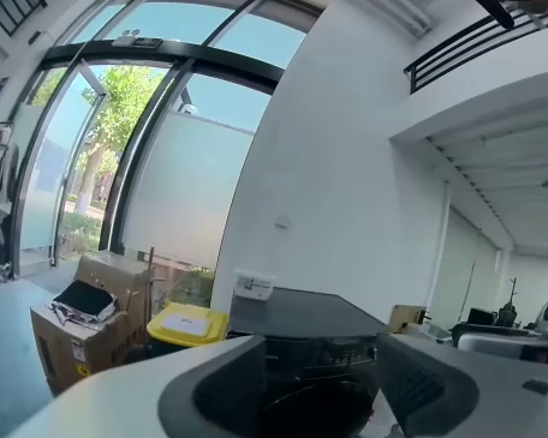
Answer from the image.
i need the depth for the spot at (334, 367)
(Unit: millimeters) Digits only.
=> 394
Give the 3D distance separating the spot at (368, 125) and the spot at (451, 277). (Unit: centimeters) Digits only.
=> 263.9
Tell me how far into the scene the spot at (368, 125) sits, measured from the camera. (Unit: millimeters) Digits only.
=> 1508
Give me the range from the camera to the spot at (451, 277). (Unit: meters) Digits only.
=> 1.871
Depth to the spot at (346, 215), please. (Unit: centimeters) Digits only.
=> 139.8
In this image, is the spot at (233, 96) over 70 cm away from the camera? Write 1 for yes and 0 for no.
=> 1
